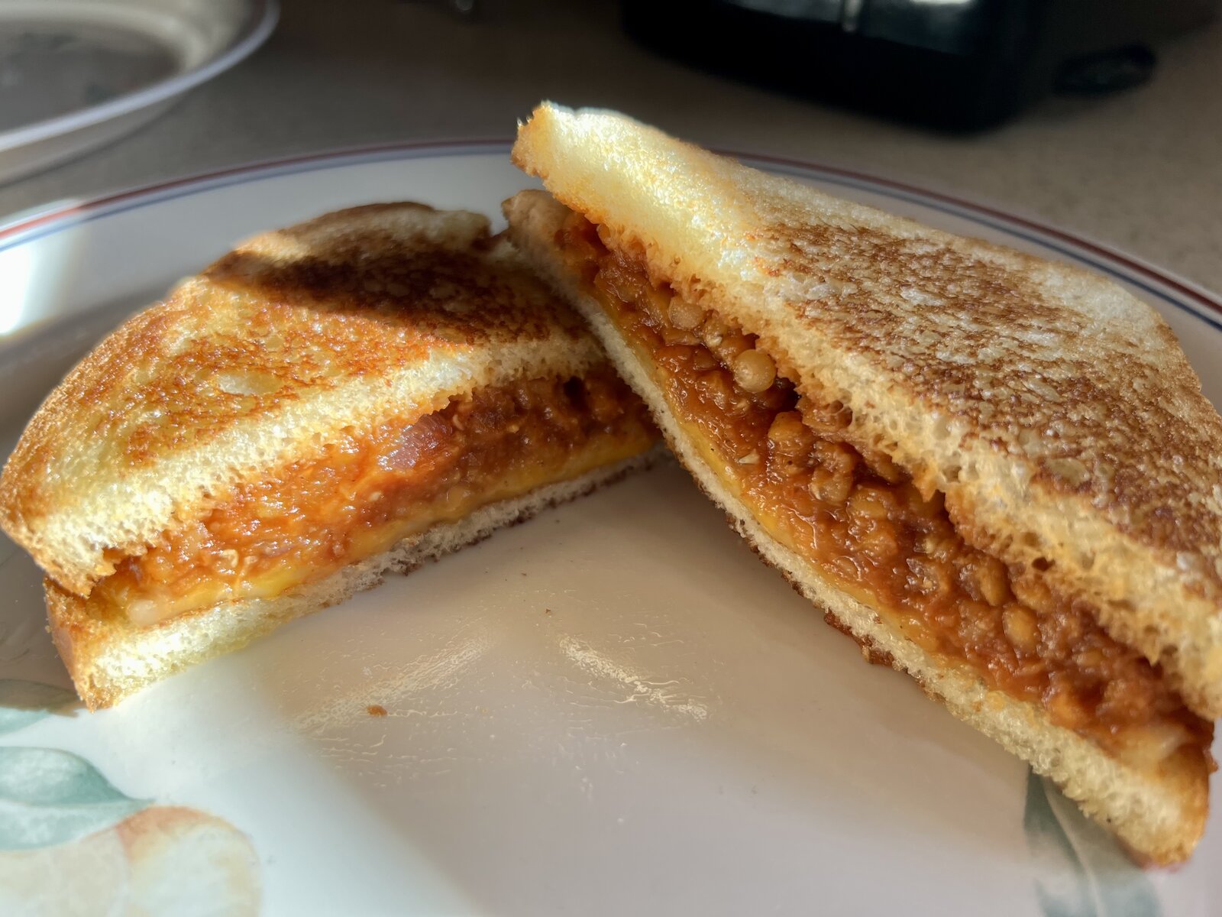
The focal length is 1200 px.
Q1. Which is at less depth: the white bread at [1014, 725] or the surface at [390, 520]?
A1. The white bread at [1014, 725] sits closer.

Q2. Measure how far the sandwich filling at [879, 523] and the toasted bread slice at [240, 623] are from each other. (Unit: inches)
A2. I'd say 4.0 inches.

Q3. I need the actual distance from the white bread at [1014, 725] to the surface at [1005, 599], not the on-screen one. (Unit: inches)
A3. Best guess: 0.7 inches.

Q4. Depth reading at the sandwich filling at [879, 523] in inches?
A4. It's about 7.2 inches away.

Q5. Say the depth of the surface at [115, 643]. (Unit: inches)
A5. About 7.0 inches.

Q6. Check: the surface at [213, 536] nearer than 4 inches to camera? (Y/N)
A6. N

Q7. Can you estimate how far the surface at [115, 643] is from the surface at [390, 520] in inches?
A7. Looks like 1.9 inches.

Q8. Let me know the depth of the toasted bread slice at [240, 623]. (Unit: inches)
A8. Roughly 7.5 inches.

